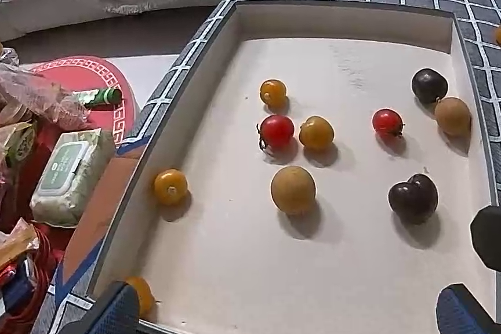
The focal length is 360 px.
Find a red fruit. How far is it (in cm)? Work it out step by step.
Position in the image: (277, 129)
Edge pixels: (276, 114), (276, 149)
Apparent size = 149 - 114 = 35 px
Actual size: about 2.3 cm
Distance = focal length * actual size / apparent size = 360 * 2.3 / 35 = 23.7 cm
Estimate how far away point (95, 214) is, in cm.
22.9
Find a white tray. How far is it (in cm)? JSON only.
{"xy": [338, 289], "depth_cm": 18.7}
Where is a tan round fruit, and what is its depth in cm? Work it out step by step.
Position in the image: (293, 184)
Edge pixels: (293, 166), (293, 215)
Apparent size = 215 - 166 = 49 px
Actual size: about 2.8 cm
Distance = focal length * actual size / apparent size = 360 * 2.8 / 49 = 20.6 cm
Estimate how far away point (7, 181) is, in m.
0.418
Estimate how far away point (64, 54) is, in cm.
143.3
